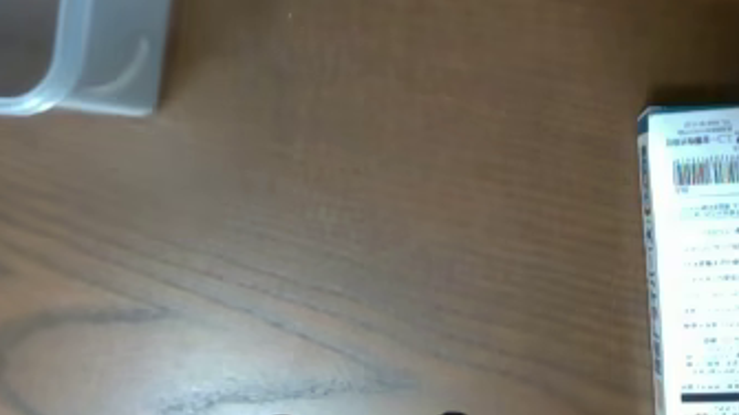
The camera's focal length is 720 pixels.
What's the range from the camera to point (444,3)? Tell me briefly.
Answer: Relative to the camera, point (444,3) sits at a depth of 30.9 cm.
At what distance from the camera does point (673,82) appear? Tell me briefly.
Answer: Measured from the camera, point (673,82) is 29.7 cm away.
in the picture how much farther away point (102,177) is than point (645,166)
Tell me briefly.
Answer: Relative to point (645,166), point (102,177) is further back by 4.3 cm.
